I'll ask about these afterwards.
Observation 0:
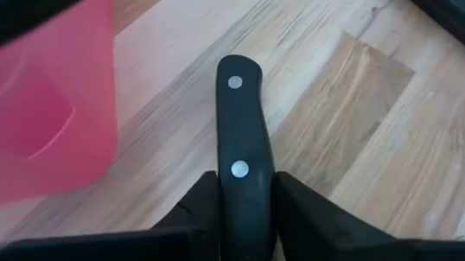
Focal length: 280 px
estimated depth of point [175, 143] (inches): 4.6
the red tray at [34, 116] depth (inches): 4.4
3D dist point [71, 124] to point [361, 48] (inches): 5.3
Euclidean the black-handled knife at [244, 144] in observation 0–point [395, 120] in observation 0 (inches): 2.9
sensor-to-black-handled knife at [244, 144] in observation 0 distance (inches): 3.8
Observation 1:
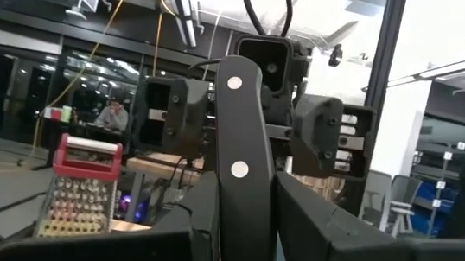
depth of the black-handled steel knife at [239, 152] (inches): 4.1
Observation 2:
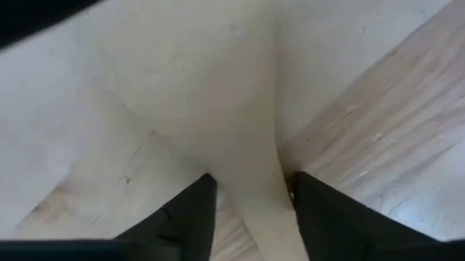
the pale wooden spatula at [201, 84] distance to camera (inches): 3.8
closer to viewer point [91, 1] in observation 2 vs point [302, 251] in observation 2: point [91, 1] in observation 2
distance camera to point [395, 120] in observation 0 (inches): 4.8
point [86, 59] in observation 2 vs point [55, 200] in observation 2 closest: point [86, 59] in observation 2
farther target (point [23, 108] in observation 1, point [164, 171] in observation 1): point [23, 108] in observation 1
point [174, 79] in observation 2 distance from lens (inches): 3.8
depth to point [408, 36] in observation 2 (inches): 3.6
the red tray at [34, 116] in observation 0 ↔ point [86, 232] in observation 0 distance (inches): 2.0
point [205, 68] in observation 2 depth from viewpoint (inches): 3.7
